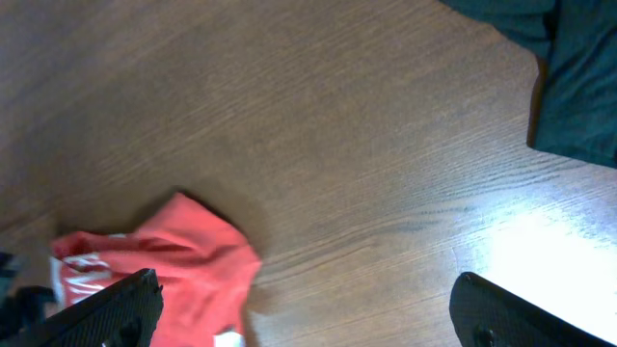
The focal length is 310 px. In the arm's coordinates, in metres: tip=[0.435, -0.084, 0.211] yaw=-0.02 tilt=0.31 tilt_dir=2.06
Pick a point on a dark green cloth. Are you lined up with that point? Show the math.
Dark green cloth: pixel (564, 29)
Spot straight below the gripper: (341, 173)
Error right in the image ≈ 0.173 m
Error up in the image ≈ 0.122 m
Image right, in the arm's axes = (cos(yaw), sin(yaw)) = (cos(-0.02), sin(-0.02)) = (1.000, -0.020)
Image up, in the arm's axes = (-sin(yaw), cos(yaw)) = (0.020, 1.000)
Move = error right × image right + error up × image up = 0.173 × (1.000, -0.020) + 0.122 × (0.020, 1.000) = (0.175, 0.119) m
Goal = tip + move = (0.435, -0.084) + (0.175, 0.119) = (0.610, 0.035) m
Distance to move = √(0.175² + 0.119²) = 0.212 m
Lined up (within 0.02 m)? 0.212 ≥ 0.02, so no
